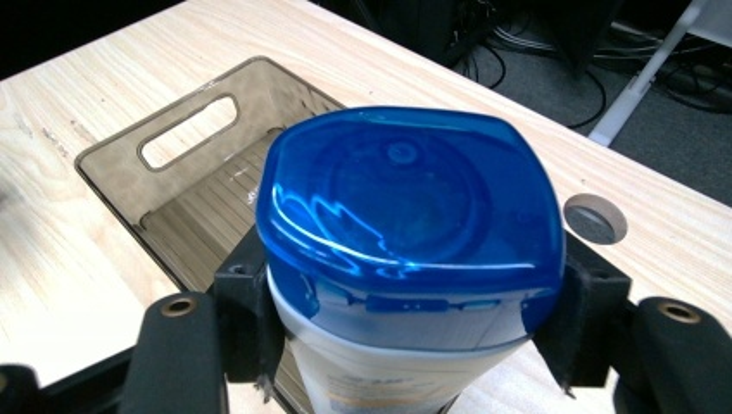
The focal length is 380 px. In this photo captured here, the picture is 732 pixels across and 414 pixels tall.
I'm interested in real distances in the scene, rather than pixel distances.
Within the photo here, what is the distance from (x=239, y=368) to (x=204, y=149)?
0.870 feet

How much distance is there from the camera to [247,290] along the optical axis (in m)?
0.072

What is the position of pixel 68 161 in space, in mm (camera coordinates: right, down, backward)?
(-266, -41, -333)

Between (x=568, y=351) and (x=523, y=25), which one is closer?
(x=568, y=351)

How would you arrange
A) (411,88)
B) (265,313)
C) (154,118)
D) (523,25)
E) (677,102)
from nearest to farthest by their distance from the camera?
1. (265,313)
2. (154,118)
3. (411,88)
4. (677,102)
5. (523,25)

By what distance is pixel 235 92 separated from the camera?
298 mm

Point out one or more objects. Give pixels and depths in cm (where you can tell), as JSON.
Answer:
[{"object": "bin floor", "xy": [202, 211], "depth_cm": 30.1}, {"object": "blue cap", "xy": [406, 207]}]

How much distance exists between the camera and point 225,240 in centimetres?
28.7

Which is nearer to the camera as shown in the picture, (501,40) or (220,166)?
(220,166)

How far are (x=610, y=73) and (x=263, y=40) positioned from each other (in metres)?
1.459

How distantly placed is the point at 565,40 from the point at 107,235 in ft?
4.744

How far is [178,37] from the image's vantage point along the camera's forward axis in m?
0.440

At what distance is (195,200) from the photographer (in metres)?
0.307

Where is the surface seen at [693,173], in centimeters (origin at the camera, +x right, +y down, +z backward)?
(101.1, -10.3, -114.8)

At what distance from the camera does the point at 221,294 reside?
0.072 metres

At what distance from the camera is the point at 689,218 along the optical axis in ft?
0.990

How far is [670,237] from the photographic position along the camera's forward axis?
292 millimetres

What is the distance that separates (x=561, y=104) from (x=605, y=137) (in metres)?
0.203
